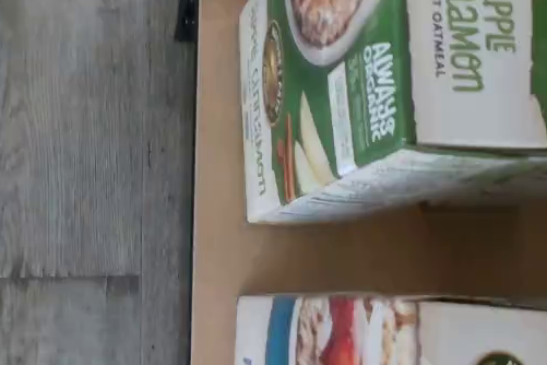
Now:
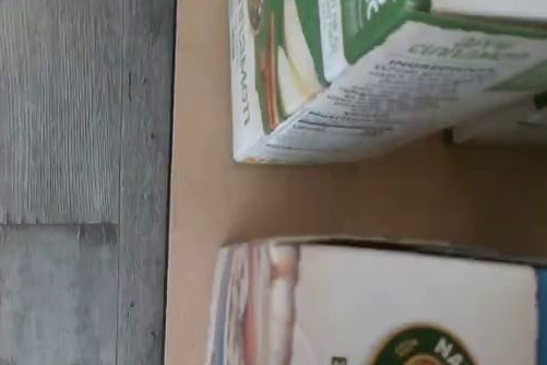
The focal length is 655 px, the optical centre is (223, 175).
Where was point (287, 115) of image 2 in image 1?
[303, 193]
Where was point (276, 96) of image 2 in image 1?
[293, 178]
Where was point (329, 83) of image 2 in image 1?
[340, 176]
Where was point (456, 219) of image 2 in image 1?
[433, 270]
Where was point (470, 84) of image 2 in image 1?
[443, 180]
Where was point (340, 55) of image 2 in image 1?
[350, 160]
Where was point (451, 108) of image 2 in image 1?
[429, 192]
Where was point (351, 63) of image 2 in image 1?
[359, 167]
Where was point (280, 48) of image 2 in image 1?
[296, 143]
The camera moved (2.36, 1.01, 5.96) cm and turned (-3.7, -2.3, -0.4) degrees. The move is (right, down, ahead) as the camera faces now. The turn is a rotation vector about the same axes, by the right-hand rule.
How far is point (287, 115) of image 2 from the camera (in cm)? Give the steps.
In image 1: (303, 193)
Lens distortion: small
Corrected for the turn = (303, 193) rotated by (3.7, 2.3, 0.4) degrees = (330, 151)
Parallax in x = 330 - 287 = 43 px
Pixels from centre = 330 - 223 = 107 px
Depth = (focal length × move right - pixels from centre × move ahead) / parallax = (655 × 2.36 - 107 × 5.96) / 43 = (1545.8 - 637.72) / 43 = 908.08 / 43 = 21.1 cm
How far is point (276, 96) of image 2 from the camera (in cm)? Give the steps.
In image 1: (293, 178)
Lens distortion: small
Corrected for the turn = (293, 178) rotated by (3.7, 2.3, 0.4) degrees = (320, 136)
Parallax in x = 320 - 276 = 44 px
Pixels from centre = 320 - 223 = 97 px
Depth = (focal length × move right - pixels from centre × move ahead) / parallax = (655 × 2.36 - 97 × 5.96) / 44 = (1545.8 - 578.12) / 44 = 967.68 / 44 = 22.0 cm
